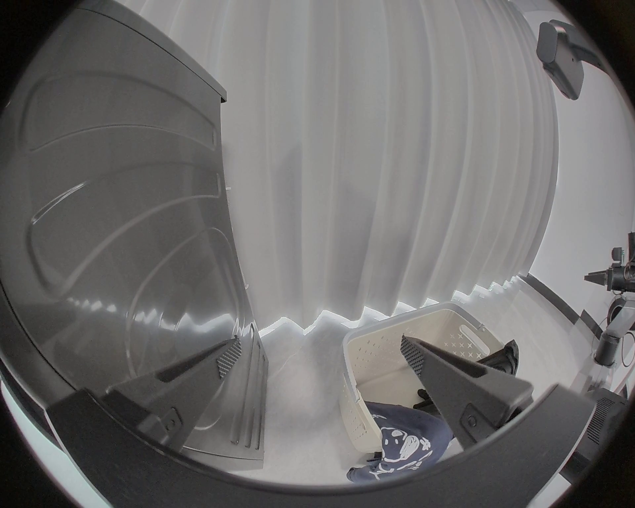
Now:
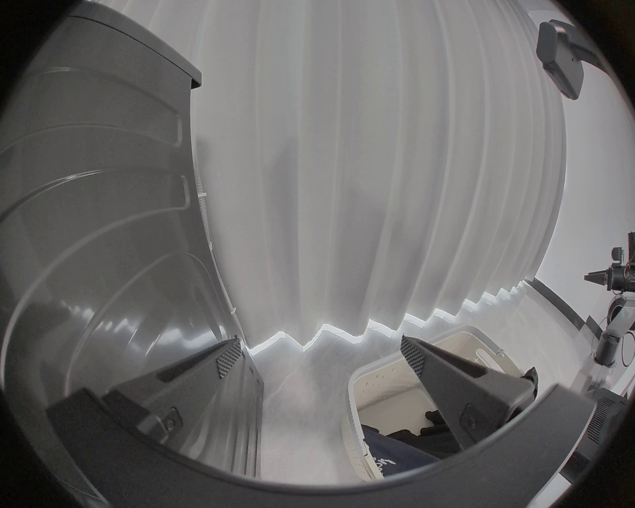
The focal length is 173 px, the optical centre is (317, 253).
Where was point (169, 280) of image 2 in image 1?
[209, 250]
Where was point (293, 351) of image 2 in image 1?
[296, 334]
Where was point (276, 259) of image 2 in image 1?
[282, 248]
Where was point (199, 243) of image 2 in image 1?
[226, 227]
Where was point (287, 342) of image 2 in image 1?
[289, 326]
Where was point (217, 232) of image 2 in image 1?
[232, 223]
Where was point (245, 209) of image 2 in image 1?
[256, 205]
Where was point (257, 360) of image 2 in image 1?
[263, 342]
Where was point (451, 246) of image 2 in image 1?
[438, 239]
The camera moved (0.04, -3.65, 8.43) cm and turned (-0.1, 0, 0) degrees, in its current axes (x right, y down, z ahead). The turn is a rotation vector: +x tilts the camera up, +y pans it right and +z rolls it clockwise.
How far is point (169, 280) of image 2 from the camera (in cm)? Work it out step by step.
Match in image 1: (209, 250)
Lens distortion: too large to triangulate
Depth by eye ≈ 15.9 cm
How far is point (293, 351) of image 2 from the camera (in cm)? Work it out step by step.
Match in image 1: (296, 334)
Lens distortion: too large to triangulate
Depth by eye ≈ 65.1 cm
